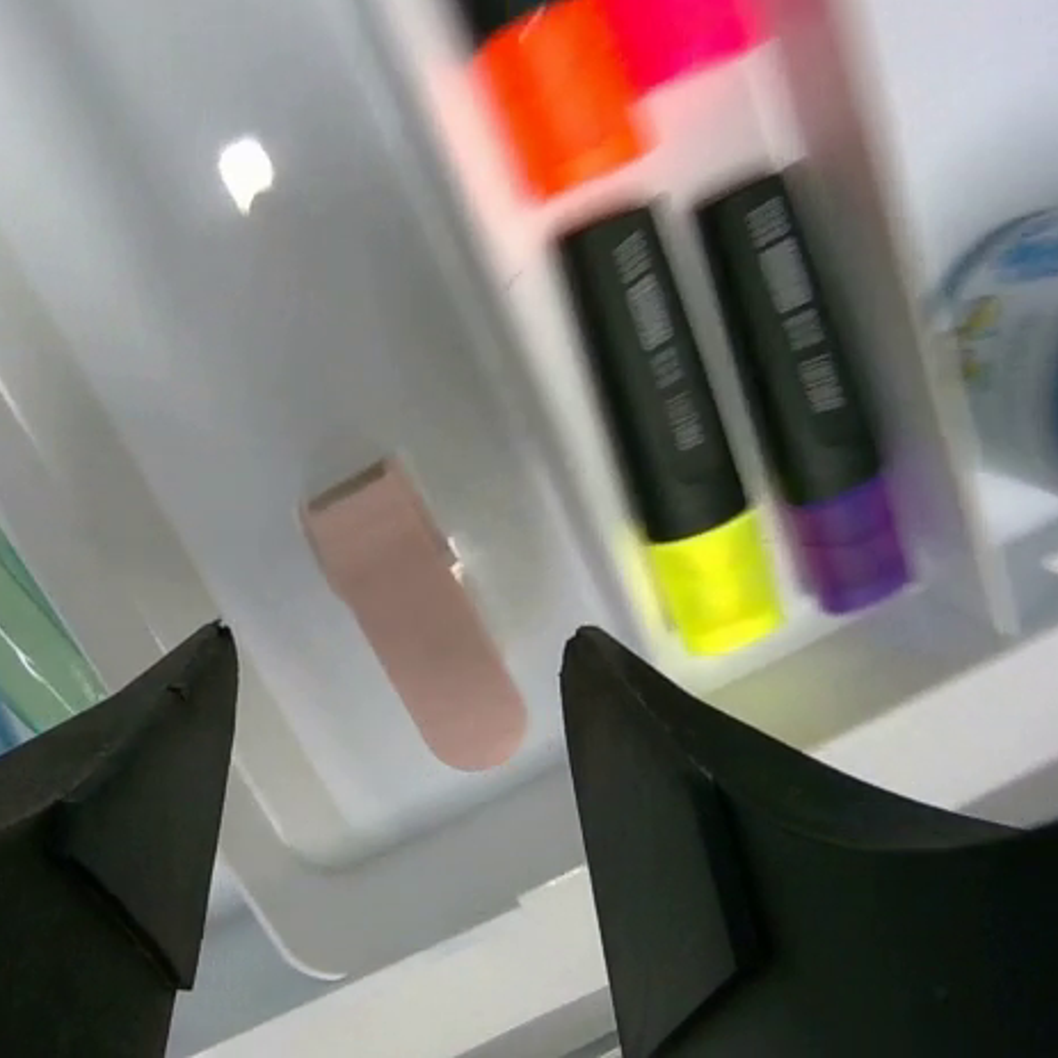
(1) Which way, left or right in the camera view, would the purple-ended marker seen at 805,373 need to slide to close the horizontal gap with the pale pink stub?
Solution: left
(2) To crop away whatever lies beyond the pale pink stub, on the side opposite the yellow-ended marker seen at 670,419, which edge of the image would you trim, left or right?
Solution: left
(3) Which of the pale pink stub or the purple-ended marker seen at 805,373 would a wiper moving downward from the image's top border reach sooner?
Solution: the purple-ended marker
